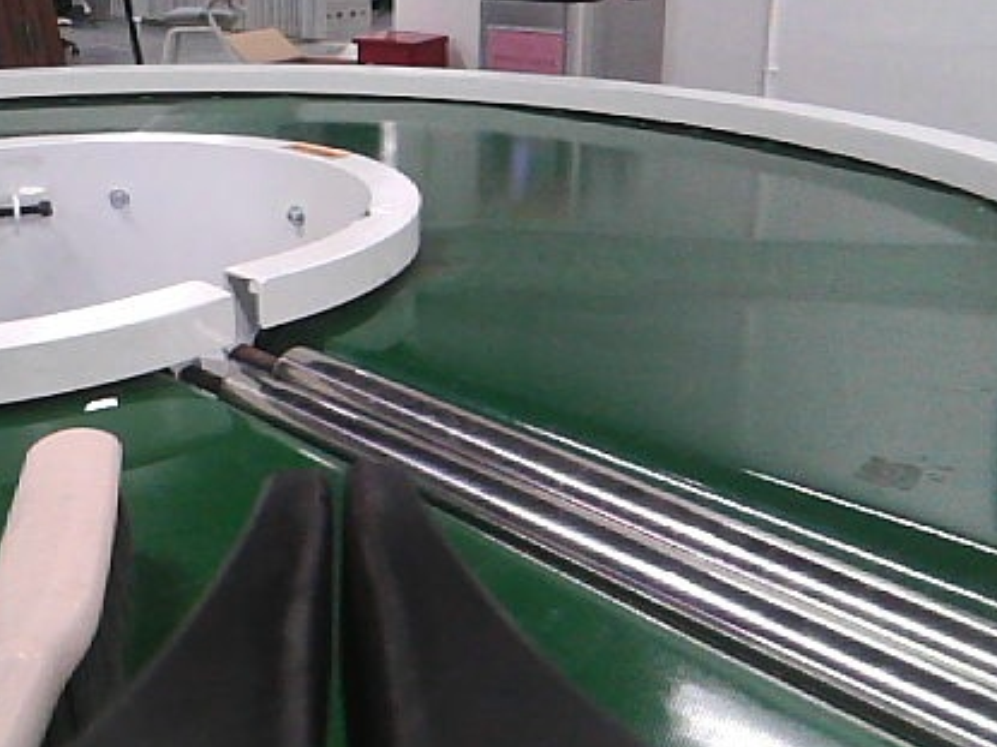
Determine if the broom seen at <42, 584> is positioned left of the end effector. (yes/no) yes
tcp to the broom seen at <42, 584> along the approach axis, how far In the pointing direction, the distance still to close between the jaws and the broom seen at <42, 584> is 0.208 m.
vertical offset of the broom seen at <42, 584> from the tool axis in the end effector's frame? The up/down move of the end effector in its own frame that lines it up with the broom seen at <42, 584> is 0.159 m down.
